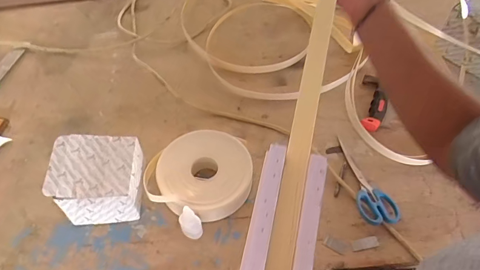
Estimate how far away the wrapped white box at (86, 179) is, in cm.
63.5
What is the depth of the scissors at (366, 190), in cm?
68.8
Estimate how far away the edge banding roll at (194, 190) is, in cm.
66.6
